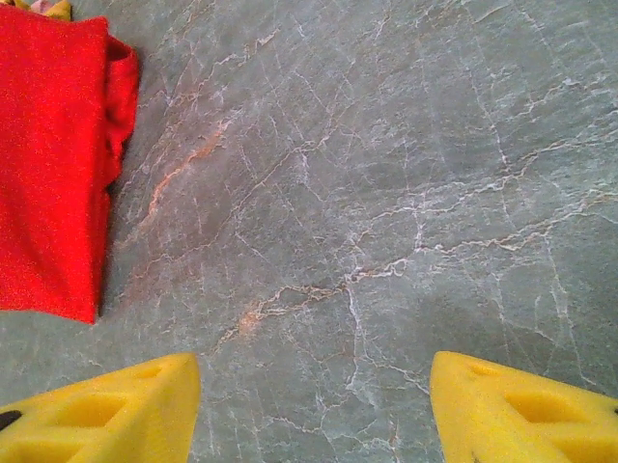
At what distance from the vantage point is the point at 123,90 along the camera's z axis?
260mm

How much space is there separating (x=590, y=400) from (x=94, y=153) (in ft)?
0.94

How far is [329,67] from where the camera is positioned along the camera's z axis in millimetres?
163

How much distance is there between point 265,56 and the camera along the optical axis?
188mm

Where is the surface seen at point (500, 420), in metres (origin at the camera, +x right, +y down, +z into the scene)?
(0.031, 0.032, 0.061)

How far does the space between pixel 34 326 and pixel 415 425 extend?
0.39 meters

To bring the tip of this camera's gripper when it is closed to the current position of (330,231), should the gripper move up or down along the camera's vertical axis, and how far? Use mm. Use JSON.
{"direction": "up", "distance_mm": 34}

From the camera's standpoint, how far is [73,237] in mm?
260

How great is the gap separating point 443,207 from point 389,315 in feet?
0.14

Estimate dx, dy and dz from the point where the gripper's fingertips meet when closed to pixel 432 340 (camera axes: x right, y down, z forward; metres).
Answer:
(0.040, 0.003, 0.035)

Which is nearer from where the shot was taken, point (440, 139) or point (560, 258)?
point (560, 258)

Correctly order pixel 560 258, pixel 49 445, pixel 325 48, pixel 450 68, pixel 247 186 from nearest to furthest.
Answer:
pixel 49 445, pixel 560 258, pixel 450 68, pixel 325 48, pixel 247 186

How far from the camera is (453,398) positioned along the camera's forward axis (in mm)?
80

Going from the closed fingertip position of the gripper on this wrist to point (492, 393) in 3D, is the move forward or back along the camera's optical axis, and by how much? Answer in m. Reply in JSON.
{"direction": "back", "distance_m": 0.024}

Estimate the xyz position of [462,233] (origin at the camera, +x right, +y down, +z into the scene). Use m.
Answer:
(0.049, 0.002, 0.125)

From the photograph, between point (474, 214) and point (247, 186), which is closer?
point (474, 214)

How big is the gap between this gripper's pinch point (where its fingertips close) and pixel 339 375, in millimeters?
62

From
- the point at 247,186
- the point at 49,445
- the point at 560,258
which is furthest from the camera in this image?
the point at 247,186

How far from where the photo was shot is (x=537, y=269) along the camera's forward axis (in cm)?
11.1

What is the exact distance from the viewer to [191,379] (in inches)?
3.47

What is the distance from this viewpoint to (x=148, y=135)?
9.99 inches

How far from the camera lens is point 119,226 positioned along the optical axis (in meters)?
0.27

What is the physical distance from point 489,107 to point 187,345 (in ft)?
0.62

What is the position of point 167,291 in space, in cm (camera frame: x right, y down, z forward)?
(-8.8, 3.9, 22.8)

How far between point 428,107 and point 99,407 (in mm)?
129

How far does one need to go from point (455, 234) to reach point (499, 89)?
4.9 centimetres

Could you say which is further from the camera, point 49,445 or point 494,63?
point 494,63
